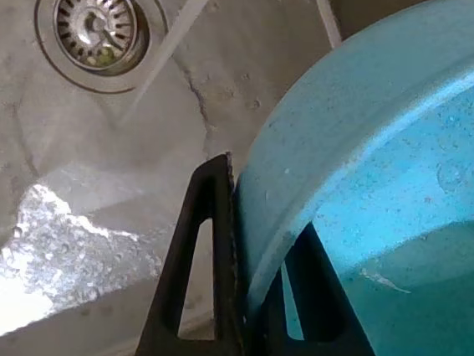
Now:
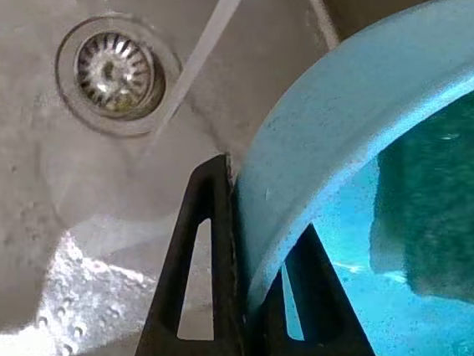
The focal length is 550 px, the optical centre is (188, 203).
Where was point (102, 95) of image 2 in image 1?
[83, 47]
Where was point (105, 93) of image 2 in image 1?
[87, 46]
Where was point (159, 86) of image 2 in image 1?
[142, 38]
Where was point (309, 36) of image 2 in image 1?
out of view
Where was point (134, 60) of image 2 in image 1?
[116, 11]
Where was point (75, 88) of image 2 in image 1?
[55, 39]
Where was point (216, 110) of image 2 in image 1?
[199, 66]
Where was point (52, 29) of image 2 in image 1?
out of view
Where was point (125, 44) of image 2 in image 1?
out of view
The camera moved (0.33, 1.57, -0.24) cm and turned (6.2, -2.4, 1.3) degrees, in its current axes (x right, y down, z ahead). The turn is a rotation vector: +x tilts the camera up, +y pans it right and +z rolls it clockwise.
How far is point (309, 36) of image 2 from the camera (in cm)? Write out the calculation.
Same point in image 1: out of view, so can't triangulate
Depth by eye ≈ 57.0 cm
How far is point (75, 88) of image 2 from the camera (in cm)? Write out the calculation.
Same point in image 1: (55, 39)
Lens distortion: small
Without the rotation = (55, 39) rotated by (-6.2, 2.4, -1.3) degrees = (79, 106)
Parallax in y = 106 - 88 = 18 px
Pixels from centre = 106 - 203 = -97 px
Depth = (focal length · move down - pixels from centre · move ahead) / parallax = (550 · 1.57 - (-97) · (-0.24)) / 18 = (863.5 - 23.28) / 18 = 840.22 / 18 = 46.7 cm
